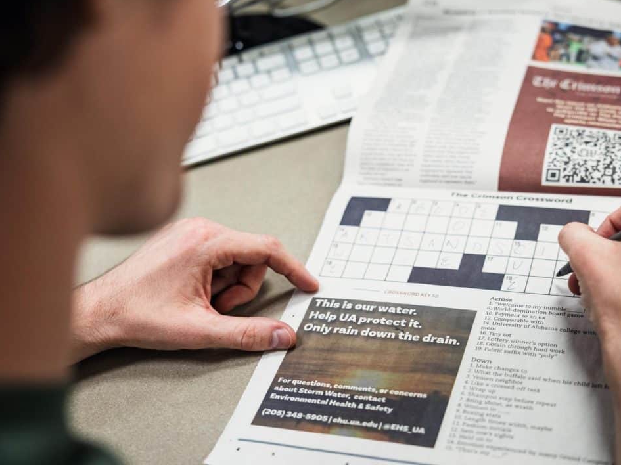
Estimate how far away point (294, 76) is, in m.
1.031
